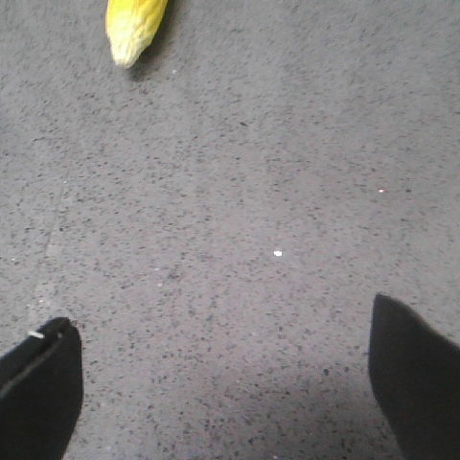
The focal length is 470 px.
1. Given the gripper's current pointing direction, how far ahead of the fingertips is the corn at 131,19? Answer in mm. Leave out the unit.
298
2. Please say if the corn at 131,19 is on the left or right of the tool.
left
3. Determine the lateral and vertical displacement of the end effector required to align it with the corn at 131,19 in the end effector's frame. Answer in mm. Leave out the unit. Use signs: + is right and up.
-73, 86
